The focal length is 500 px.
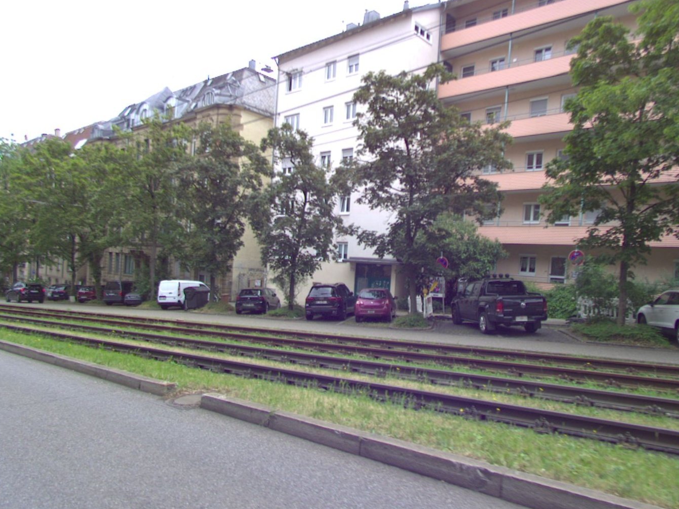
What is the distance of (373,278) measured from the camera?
94.2 feet

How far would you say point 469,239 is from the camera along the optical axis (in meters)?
24.9

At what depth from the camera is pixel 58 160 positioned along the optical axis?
136 ft

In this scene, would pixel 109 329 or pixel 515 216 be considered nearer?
pixel 109 329

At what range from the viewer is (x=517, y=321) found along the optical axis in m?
16.4

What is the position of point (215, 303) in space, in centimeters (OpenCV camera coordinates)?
(-712, 277, 2909)

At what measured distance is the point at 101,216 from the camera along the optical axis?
39.6 m

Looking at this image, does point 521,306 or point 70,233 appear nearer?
point 521,306

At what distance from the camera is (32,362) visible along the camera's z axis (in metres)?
9.52

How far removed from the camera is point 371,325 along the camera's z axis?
2010cm

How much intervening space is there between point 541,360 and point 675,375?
210cm

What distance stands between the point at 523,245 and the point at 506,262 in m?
1.31

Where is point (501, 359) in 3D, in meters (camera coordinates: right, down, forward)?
(3.10, 1.96, 9.54)

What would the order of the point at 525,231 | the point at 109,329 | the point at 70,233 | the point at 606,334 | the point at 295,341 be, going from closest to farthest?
1. the point at 295,341
2. the point at 606,334
3. the point at 109,329
4. the point at 525,231
5. the point at 70,233

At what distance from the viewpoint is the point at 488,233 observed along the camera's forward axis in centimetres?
2718

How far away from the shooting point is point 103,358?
9.63 m

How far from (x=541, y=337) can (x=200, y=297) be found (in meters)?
20.8

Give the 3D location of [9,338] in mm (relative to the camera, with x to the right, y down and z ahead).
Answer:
(-8141, 2035, 12556)

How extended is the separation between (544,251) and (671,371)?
1942 cm

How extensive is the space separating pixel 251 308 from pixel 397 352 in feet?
59.4

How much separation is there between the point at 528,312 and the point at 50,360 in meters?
13.7

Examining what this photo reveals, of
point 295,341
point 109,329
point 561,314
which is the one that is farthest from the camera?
point 561,314
